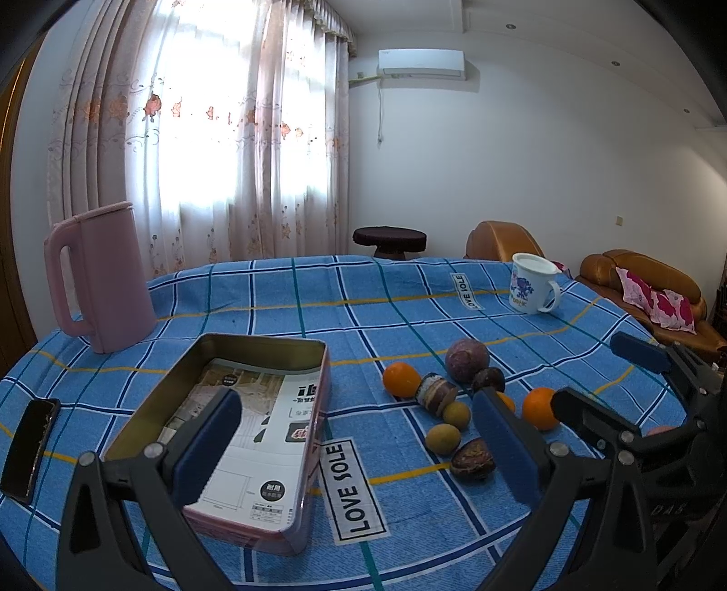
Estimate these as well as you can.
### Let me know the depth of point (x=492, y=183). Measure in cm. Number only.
220.6

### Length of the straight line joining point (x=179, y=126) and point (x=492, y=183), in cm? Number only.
241.1

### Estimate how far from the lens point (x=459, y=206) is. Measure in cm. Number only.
237.5

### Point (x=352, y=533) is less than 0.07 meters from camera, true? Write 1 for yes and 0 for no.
0

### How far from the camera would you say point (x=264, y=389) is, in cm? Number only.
26.4

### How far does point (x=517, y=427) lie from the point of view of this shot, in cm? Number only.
7.3

